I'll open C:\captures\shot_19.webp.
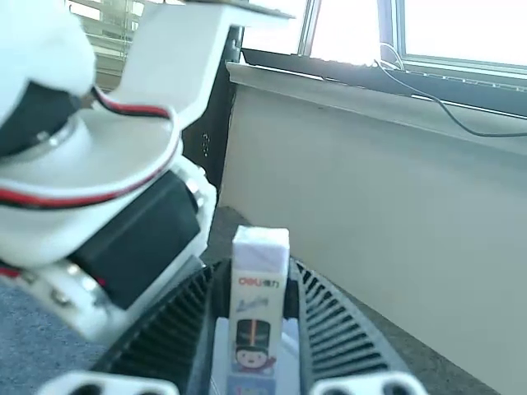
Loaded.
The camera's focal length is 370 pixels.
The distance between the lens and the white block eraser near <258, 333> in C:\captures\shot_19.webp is 12.0 centimeters.
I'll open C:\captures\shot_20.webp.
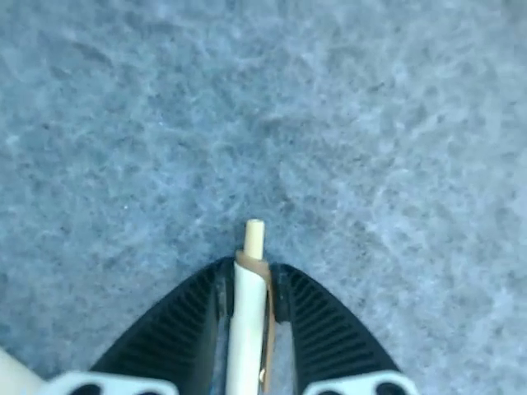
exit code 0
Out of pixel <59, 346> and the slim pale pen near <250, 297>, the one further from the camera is pixel <59, 346>.
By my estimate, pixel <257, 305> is 12.8 centimeters from the camera.
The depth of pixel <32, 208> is 14.9 centimeters.
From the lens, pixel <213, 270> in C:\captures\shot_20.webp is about 12.2 centimeters away.
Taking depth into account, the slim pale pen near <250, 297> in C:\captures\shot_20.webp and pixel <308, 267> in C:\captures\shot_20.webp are 3.5 centimeters apart.
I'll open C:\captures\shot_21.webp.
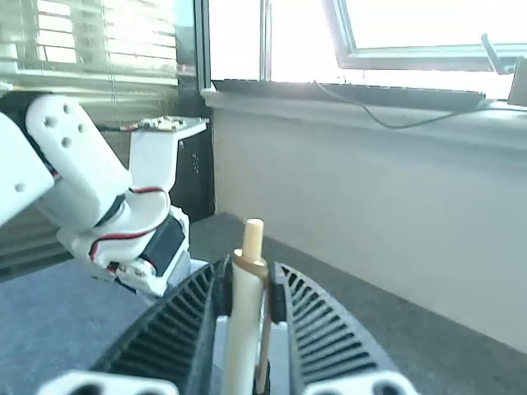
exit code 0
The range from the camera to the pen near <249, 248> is 12.7 centimeters.
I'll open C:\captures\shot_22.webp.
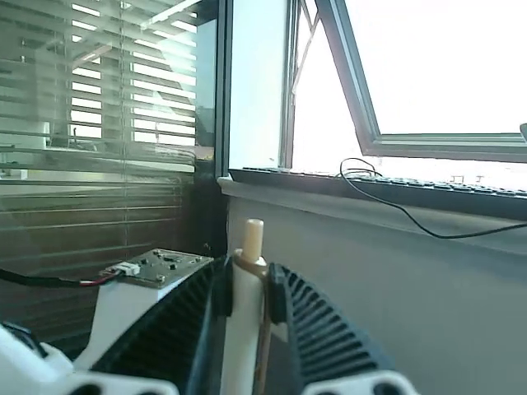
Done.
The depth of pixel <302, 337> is 9.2 centimeters.
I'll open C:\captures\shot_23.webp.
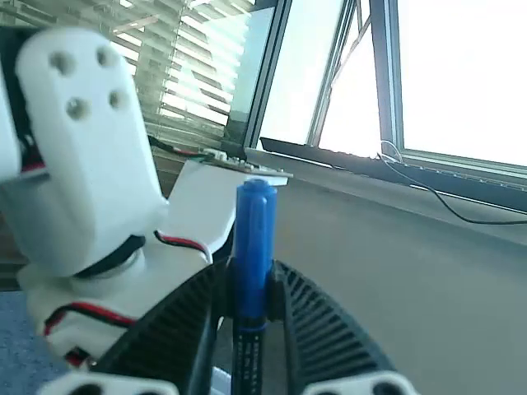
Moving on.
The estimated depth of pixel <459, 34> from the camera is 77.6 centimeters.
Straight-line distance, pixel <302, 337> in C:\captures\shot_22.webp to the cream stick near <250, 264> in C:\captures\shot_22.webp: 4.1 centimeters.
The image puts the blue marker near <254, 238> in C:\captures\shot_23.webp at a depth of 11.7 centimeters.
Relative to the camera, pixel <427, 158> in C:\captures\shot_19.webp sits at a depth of 44.6 centimeters.
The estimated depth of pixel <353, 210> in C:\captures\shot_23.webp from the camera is 57.7 centimeters.
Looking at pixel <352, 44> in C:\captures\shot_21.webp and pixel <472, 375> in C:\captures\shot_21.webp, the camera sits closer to pixel <472, 375> in C:\captures\shot_21.webp.
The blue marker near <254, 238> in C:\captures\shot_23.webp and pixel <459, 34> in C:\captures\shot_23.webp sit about 84.5 centimeters from each other.
